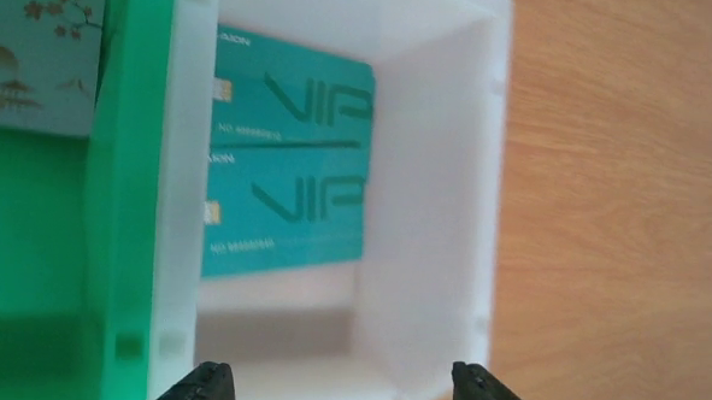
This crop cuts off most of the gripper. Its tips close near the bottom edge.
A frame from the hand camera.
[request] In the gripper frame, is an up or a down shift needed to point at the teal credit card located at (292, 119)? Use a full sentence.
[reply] In the gripper frame, pointing straight at the teal credit card located at (292, 119) requires the gripper to move up.
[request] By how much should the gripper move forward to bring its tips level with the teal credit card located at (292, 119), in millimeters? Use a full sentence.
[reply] The remaining forward travel before the fingers are even with the teal credit card located at (292, 119) is 135 millimeters.
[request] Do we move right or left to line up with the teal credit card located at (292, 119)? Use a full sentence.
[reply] Relative to my fingers, the teal credit card located at (292, 119) is on my left.
